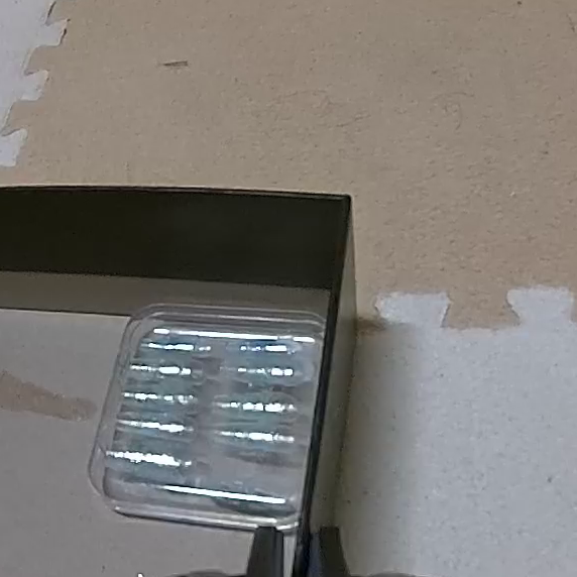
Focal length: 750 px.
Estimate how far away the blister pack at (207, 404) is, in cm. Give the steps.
Physical size: about 7.4 cm
Edges: (192, 523), (221, 305)
Size in pixels = sqrt((221 - 192)^2 + (523 - 305)^2) = 220 px
Depth = focal length * physical size / size in pixels = 750 * 7.4 / 220 = 25.2 cm
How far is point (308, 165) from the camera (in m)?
0.306
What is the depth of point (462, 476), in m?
0.234
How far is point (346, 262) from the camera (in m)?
0.192
